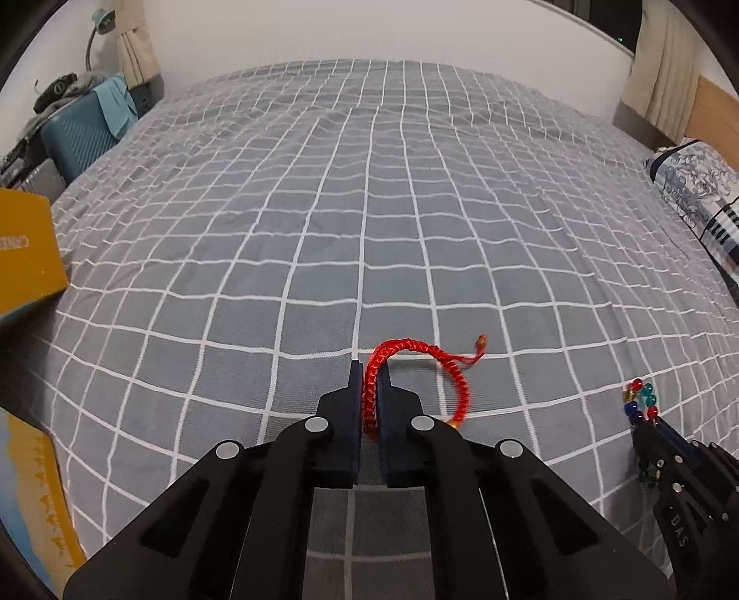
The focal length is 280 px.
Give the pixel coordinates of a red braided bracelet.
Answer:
(455, 374)

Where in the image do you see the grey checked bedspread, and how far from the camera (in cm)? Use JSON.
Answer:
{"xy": [324, 231], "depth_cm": 23.1}

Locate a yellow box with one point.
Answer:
(23, 249)

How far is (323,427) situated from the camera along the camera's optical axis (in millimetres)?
69

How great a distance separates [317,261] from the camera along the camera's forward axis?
206 mm

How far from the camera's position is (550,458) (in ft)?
0.380

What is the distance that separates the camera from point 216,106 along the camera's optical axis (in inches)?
20.29

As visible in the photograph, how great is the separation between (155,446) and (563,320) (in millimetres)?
282

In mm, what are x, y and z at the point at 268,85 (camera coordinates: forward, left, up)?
(554, 265, 579)

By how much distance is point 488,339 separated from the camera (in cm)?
16.6

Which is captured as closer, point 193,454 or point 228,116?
point 193,454

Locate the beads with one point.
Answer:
[642, 397]

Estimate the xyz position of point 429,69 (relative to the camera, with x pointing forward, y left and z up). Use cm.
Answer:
(58.3, -17.3, 65.7)

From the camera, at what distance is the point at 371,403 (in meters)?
0.101

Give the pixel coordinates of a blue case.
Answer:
(79, 139)

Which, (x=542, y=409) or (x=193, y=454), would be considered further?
(x=542, y=409)

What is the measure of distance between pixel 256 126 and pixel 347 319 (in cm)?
47.3

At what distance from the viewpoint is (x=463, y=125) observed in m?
0.458

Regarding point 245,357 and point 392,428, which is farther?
point 245,357

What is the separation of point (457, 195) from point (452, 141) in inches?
7.66

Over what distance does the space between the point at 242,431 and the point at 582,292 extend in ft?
0.885

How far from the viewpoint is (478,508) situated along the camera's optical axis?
41 mm
